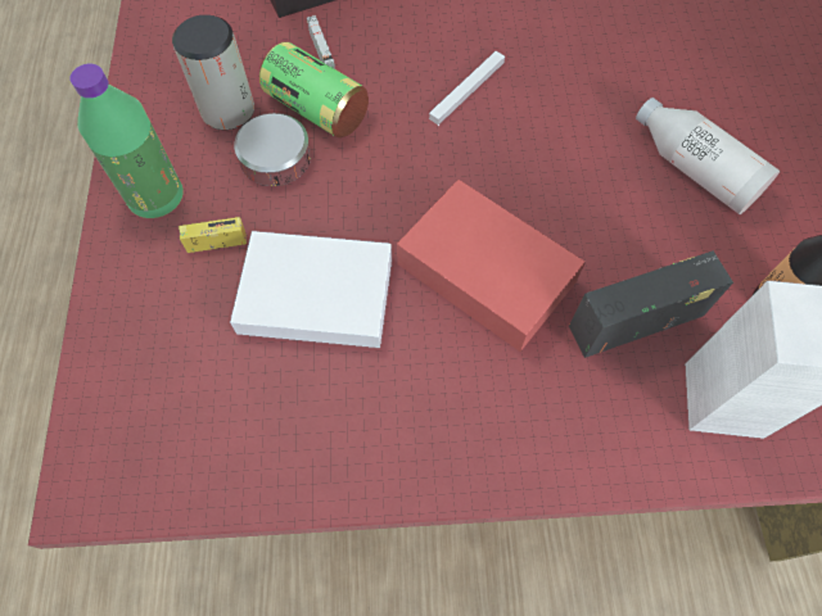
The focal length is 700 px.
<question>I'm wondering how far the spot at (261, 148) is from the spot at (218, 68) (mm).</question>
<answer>95 mm.</answer>
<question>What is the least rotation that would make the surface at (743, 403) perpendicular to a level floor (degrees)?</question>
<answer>0 degrees.</answer>
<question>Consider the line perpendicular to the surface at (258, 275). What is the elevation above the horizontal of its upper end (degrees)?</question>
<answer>90 degrees.</answer>
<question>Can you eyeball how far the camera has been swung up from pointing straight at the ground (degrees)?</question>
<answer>26 degrees.</answer>
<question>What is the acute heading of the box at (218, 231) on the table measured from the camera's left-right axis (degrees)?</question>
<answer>10 degrees.</answer>
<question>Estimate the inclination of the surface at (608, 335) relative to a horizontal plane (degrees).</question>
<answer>90 degrees.</answer>
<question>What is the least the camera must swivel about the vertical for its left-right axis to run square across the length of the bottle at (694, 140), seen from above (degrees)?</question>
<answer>42 degrees.</answer>
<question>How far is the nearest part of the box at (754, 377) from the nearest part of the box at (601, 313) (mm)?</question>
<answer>41 mm.</answer>
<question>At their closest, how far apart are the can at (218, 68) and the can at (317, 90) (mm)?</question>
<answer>13 mm.</answer>
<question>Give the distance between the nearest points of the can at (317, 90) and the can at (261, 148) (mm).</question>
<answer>13 mm.</answer>
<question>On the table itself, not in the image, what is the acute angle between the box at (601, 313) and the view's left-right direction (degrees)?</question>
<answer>20 degrees.</answer>
